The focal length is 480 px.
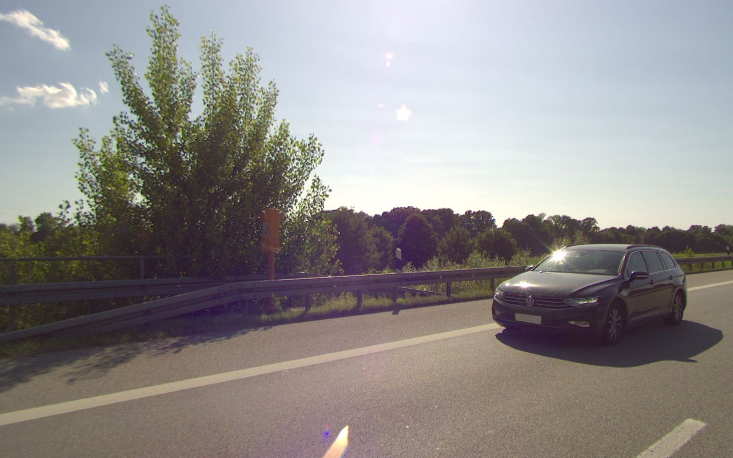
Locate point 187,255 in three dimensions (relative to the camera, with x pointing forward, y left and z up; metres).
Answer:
(9.51, 3.56, -0.52)

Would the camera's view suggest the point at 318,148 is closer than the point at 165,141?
No

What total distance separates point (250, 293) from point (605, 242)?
6740mm

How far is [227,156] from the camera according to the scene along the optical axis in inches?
429

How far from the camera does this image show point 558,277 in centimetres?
770

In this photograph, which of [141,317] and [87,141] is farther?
[87,141]

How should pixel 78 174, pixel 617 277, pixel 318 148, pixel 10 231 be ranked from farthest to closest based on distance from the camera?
pixel 318 148 → pixel 78 174 → pixel 10 231 → pixel 617 277

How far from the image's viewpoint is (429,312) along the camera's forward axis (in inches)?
383

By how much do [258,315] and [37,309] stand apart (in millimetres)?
3709

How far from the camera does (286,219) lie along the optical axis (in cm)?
1117

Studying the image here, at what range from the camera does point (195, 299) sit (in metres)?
7.95

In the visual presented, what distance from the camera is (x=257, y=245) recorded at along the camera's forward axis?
10843 mm

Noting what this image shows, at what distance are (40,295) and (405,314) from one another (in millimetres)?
6351

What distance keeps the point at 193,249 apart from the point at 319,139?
448cm

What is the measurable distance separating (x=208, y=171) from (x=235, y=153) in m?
1.28

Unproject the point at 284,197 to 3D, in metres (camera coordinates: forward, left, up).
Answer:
(11.19, 1.92, 0.71)

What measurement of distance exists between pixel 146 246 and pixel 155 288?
79 cm

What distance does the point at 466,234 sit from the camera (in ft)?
219

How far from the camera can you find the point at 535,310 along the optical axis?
7458 mm

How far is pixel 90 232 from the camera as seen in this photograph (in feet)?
31.9

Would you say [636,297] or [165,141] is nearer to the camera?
[636,297]

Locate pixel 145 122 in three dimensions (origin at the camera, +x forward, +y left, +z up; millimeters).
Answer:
(10556, 4867, 2256)

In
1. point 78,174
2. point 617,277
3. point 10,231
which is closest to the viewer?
point 617,277
